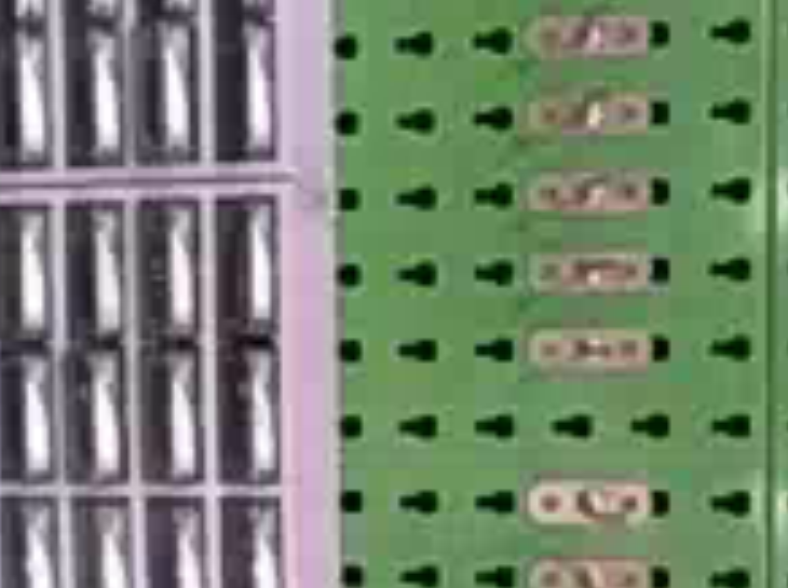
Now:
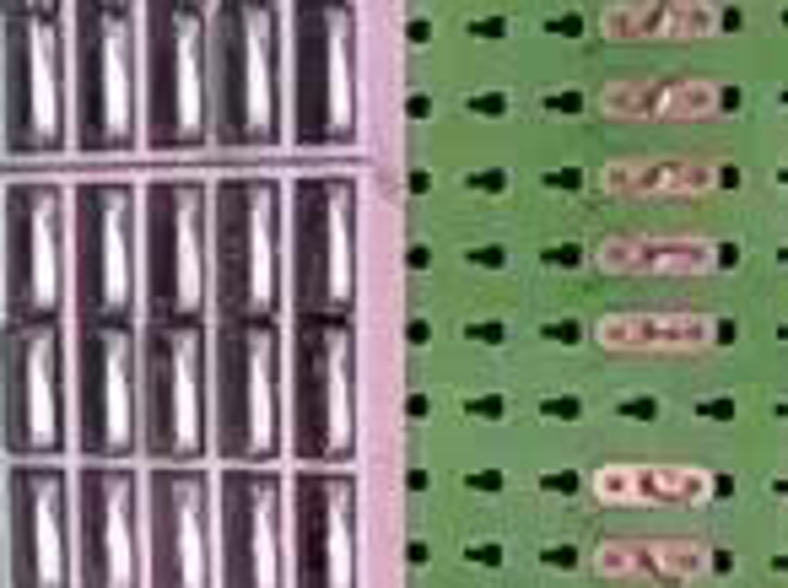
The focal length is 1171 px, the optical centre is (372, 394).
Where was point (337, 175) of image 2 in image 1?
[258, 193]
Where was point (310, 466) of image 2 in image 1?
[235, 490]
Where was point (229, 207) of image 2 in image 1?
[149, 227]
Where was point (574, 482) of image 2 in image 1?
[510, 503]
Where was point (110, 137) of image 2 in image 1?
[26, 157]
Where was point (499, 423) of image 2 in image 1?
[433, 443]
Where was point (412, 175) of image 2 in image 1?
[342, 193]
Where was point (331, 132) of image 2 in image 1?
[252, 150]
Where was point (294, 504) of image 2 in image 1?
[219, 529]
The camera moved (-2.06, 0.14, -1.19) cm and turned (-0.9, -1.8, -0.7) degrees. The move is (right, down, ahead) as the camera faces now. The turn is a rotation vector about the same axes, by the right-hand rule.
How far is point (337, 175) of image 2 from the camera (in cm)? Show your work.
Same point in image 1: (258, 193)
Lens distortion: small
Without the rotation = (258, 193) rotated by (0.9, 1.8, 0.7) degrees = (297, 173)
Disparity in x = 297 − 337 = -40 px
Pixels from centre = 297 − 372 = -75 px
Depth = (focal length × move right − pixels from centre × move ahead) ÷ disparity = (1171 × (-2.06) − (-75) × (-1.19)) ÷ (-40) = (-2412.26 − 89.25) ÷ (-40) = -2501.51 ÷ (-40) = 62.5 cm
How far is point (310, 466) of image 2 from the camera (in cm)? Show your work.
Same point in image 1: (235, 490)
Lens distortion: small
Without the rotation = (235, 490) rotated by (0.9, 1.8, 0.7) degrees = (271, 470)
Disparity in x = 271 − 310 = -39 px
Pixels from centre = 271 − 372 = -101 px
Depth = (focal length × move right − pixels from centre × move ahead) ÷ disparity = (1171 × (-2.06) − (-101) × (-1.19)) ÷ (-39) = (-2412.26 − 120.19) ÷ (-39) = -2532.45 ÷ (-39) = 64.9 cm
